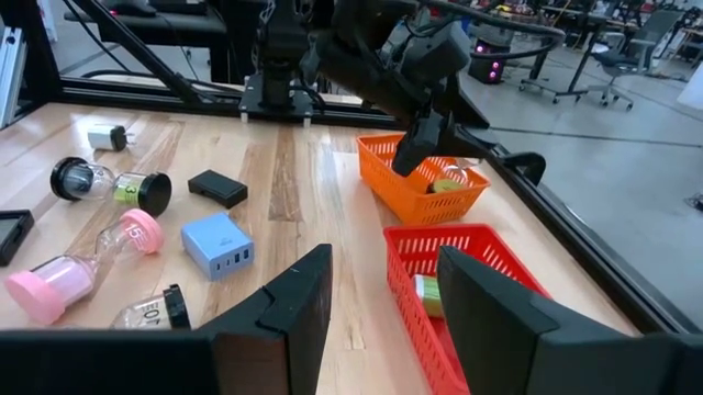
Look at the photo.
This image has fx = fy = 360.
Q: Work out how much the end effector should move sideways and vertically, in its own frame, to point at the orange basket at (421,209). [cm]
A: right: 6.7, down: 9.7
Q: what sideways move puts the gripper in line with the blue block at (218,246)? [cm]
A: left: 13.1
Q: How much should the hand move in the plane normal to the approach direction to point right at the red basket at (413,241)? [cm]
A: right: 4.7, down: 10.1
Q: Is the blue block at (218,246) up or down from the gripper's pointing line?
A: down
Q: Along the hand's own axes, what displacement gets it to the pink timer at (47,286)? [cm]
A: left: 22.5, down: 9.0, forward: 11.4
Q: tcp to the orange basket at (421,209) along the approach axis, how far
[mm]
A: 275
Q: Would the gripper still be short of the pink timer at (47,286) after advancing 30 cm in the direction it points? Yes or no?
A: No
